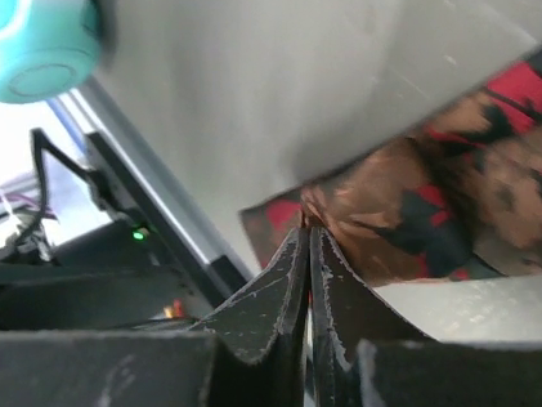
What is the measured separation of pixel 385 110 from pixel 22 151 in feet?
1.986

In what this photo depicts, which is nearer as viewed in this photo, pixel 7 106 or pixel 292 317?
pixel 292 317

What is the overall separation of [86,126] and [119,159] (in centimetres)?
5.9

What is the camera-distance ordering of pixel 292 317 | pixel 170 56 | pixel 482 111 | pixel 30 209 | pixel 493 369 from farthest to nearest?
pixel 30 209, pixel 170 56, pixel 482 111, pixel 292 317, pixel 493 369

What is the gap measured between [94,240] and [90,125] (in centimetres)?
10.5

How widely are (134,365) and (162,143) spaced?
27.0 cm

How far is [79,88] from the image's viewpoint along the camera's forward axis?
386 millimetres

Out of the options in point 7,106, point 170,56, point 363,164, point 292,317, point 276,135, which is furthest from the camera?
point 7,106

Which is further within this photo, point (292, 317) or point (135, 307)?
point (135, 307)

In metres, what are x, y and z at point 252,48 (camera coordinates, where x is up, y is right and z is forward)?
(0.058, -0.007, 0.185)

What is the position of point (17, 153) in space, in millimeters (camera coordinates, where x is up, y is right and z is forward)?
(62, -308, 644)

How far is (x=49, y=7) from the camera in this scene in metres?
0.244

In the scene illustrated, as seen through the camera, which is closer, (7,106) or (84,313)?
(84,313)

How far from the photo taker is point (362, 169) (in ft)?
0.435

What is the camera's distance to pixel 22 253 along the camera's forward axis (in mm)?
309

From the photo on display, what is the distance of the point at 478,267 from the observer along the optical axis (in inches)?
4.95

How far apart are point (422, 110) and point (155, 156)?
21.2 cm

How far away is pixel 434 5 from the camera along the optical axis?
116 mm

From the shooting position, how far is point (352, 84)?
0.151 meters

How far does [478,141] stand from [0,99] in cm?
26.2

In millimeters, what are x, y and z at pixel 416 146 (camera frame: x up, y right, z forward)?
(15, 39, 130)

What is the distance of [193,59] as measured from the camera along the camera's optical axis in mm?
225

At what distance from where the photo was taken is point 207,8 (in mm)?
198
